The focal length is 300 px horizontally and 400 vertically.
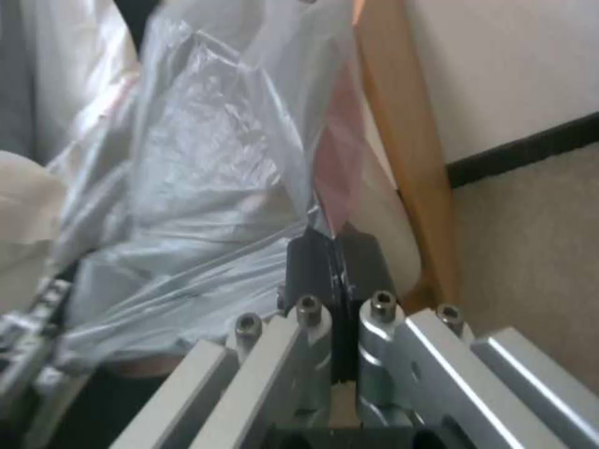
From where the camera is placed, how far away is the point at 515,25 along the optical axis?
1.785 feet

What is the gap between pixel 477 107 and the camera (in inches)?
25.08

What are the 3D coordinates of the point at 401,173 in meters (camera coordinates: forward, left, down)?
(0.383, -0.127, -0.049)

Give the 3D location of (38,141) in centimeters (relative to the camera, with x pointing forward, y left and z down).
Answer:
(59.5, 52.3, -12.5)

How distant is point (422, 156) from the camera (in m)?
0.50

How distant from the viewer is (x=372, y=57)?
34.1cm

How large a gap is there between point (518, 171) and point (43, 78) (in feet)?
3.30

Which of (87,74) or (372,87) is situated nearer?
(372,87)

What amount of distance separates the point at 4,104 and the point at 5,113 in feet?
0.04

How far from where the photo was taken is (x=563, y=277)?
519mm

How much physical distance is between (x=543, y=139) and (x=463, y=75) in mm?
203

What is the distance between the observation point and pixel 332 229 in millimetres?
132

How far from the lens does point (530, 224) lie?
602 millimetres

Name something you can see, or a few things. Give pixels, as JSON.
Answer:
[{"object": "bag", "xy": [200, 163]}]

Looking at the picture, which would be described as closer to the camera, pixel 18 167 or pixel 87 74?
pixel 18 167

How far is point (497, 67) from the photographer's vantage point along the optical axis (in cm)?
58.7

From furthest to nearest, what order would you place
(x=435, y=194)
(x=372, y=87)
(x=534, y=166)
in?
(x=534, y=166)
(x=435, y=194)
(x=372, y=87)

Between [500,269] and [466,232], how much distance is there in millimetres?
103
